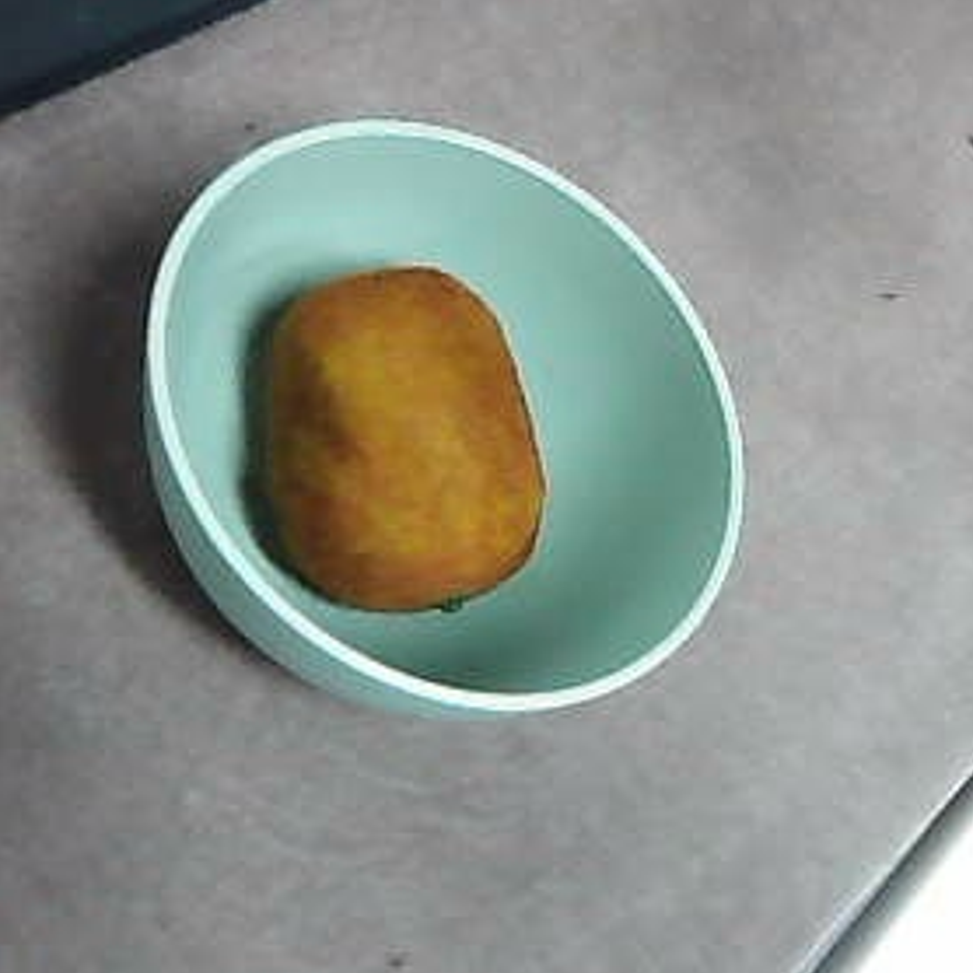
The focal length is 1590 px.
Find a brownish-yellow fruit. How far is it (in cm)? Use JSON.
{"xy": [400, 470], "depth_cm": 29.9}
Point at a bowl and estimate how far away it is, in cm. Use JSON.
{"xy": [330, 201], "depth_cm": 31.9}
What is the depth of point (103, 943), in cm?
29.0
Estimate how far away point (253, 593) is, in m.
0.275
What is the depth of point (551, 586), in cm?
33.9
